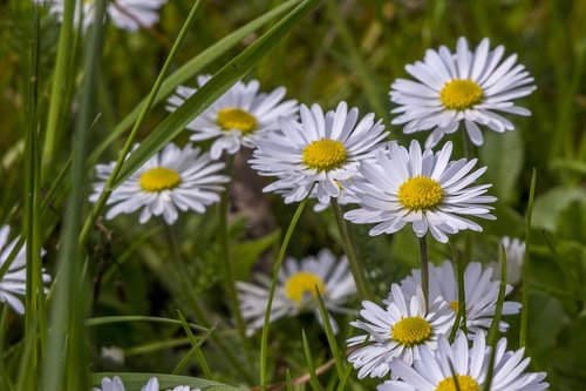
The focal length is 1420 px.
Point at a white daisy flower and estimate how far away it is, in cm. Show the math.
Position in the image: (420, 193)
Endpoints: (353, 189), (496, 199)
Size in the image = sqrt((496 - 353)^2 + (199 - 189)^2) = 143 px
Real size ≈ 2.4 cm
Depth = focal length * real size / size in the image = 1420 * 2.4 / 143 = 23.8 cm
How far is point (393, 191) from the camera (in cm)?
23.9
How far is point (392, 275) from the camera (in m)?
0.291
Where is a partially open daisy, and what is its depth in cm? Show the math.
Position in the image: (465, 369)
Endpoints: (393, 370), (544, 372)
Size in the image = sqrt((544 - 393)^2 + (372 - 370)^2) = 151 px
Real size ≈ 2.3 cm
Depth = focal length * real size / size in the image = 1420 * 2.3 / 151 = 21.6 cm
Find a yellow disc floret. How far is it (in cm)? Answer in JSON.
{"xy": [420, 194], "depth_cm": 23.5}
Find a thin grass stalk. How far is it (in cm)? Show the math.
Position in the image: (526, 262)
Endpoints: (522, 346), (533, 168)
Size in the image = sqrt((533 - 522)^2 + (346 - 168)^2) = 178 px
Real size ≈ 2.9 cm
Depth = focal length * real size / size in the image = 1420 * 2.9 / 178 = 23.1 cm
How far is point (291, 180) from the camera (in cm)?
24.5
